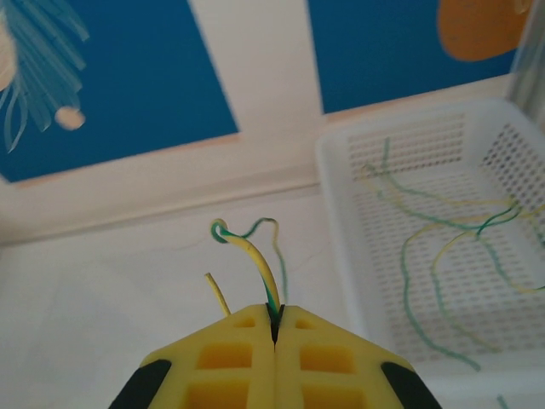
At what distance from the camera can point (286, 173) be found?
567 mm

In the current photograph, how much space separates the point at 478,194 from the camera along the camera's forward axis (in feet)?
1.556

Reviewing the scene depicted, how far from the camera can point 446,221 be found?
460 millimetres

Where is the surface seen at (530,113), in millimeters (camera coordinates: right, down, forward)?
(344, -120, 440)

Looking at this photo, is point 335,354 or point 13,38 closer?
point 335,354

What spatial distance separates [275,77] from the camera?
0.435m

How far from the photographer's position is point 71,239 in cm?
63.0

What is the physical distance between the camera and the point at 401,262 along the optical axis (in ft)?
1.436

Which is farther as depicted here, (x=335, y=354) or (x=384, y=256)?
(x=384, y=256)

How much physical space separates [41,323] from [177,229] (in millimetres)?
253

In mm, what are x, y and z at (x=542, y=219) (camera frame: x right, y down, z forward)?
(321, 18, 391)

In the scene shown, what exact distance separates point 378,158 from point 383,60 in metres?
0.140

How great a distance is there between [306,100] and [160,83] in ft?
0.645

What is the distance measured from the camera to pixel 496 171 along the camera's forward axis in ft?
1.513

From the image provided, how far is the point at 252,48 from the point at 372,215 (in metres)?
0.283

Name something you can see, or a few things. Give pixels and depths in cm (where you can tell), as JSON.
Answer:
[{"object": "white basket", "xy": [335, 213], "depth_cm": 39.3}, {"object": "green-yellow cable", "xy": [258, 264]}]

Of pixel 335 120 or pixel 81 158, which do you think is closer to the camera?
pixel 335 120

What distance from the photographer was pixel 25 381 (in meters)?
0.465
